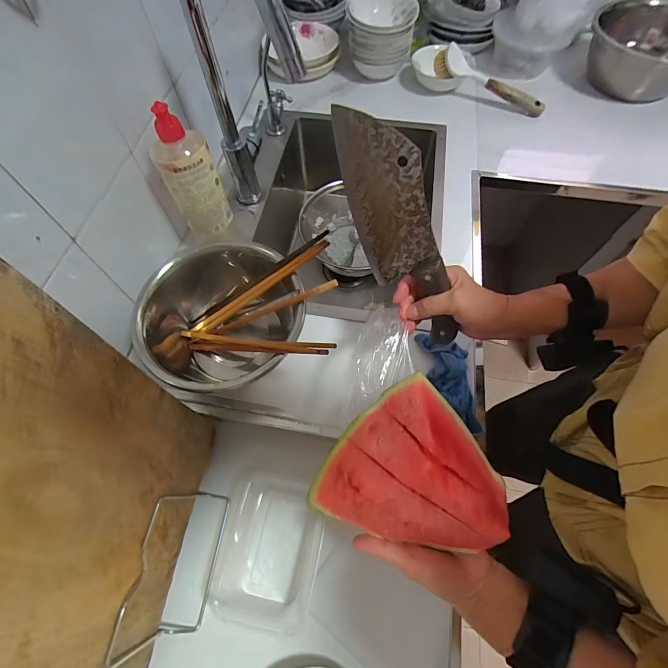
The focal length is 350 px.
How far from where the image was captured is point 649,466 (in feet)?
0.779

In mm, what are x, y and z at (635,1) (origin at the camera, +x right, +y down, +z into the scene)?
(671, -738, 778)

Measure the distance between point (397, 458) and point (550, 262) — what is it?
1.021 meters

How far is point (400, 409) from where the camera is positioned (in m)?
0.332

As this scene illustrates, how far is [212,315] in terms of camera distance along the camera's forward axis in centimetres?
49.9

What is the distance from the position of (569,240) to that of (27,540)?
122.8 centimetres

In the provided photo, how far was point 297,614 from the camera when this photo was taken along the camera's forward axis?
1.472ft

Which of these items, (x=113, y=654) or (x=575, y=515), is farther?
(x=575, y=515)

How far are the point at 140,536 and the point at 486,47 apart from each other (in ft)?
3.941

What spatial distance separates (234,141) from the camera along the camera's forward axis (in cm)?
56.9

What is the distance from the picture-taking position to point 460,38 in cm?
84.8

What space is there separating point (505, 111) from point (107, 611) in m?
1.113

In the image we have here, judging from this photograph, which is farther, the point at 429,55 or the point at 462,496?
the point at 429,55

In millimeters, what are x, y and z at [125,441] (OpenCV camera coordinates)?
(-198, 103, 333)

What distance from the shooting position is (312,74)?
2.742 feet

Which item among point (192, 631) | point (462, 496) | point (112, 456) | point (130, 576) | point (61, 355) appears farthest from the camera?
point (192, 631)

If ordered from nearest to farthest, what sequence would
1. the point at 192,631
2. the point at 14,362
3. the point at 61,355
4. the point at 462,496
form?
the point at 14,362 → the point at 61,355 → the point at 462,496 → the point at 192,631

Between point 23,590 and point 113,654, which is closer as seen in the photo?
point 23,590

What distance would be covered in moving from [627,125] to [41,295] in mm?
1159

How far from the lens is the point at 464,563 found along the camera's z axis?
1.117 ft

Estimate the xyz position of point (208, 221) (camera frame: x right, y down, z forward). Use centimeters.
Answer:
(-19.0, -17.1, 52.9)

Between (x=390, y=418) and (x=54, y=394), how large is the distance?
0.266 m

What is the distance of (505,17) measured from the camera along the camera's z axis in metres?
0.806
